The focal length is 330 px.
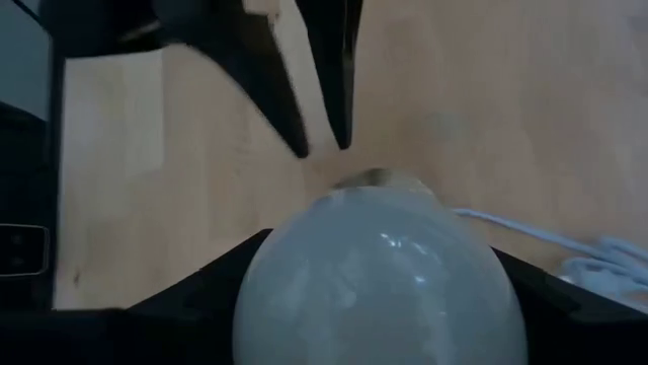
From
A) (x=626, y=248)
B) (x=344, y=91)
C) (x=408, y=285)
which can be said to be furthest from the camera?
(x=626, y=248)

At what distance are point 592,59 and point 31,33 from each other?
1.800 ft

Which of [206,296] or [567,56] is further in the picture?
[567,56]

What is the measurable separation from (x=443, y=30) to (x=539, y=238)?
0.177 meters

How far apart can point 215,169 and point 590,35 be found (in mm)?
315

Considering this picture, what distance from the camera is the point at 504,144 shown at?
0.242 metres

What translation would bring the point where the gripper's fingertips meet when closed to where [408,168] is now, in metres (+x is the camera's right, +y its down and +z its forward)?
(0.052, -0.030, 0.143)

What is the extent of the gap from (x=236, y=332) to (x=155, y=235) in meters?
0.252

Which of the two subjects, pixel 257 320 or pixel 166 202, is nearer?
pixel 257 320

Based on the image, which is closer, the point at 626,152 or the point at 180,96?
the point at 626,152

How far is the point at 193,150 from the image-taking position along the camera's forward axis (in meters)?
0.295

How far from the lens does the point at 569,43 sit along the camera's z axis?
0.810ft

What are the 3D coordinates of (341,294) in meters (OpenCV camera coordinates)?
(0.003, 0.021, 0.062)

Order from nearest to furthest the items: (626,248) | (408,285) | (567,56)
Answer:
(408,285) < (626,248) < (567,56)

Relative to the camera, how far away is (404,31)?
27.7 cm

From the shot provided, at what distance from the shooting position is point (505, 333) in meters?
0.064

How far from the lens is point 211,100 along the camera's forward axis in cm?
30.3

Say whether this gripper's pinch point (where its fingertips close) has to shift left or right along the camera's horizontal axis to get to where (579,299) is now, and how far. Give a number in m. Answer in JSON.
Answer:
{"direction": "right", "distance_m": 0.038}

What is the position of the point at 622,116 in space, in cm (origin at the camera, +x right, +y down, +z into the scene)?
(20.8, -4.8, 23.0)

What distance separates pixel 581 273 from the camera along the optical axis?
20.8 cm

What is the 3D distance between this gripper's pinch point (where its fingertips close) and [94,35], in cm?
13.6

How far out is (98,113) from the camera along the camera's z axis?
1.071 feet

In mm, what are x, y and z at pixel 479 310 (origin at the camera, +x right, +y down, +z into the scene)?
(29, 24, 63)

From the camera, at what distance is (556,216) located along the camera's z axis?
0.225 meters

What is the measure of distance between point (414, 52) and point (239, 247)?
24.1cm

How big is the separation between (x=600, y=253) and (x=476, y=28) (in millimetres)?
188

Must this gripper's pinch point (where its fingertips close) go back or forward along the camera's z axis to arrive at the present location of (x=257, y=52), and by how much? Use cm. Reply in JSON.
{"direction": "forward", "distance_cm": 3.2}
